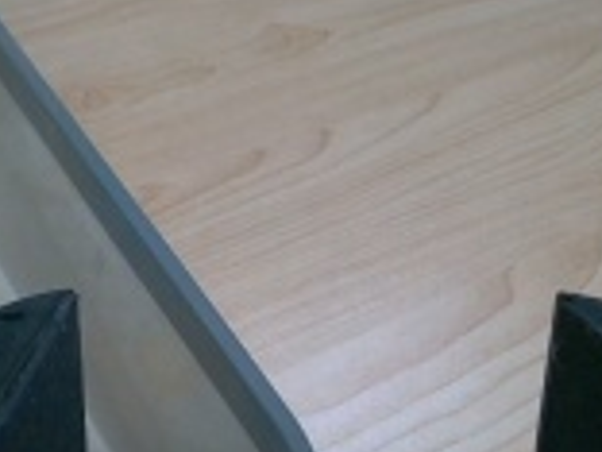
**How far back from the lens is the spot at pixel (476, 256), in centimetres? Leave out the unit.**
32.3

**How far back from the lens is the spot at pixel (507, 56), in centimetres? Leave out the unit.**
42.9

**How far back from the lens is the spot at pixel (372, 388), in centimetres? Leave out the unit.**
27.1

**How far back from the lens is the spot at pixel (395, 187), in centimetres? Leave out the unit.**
34.4

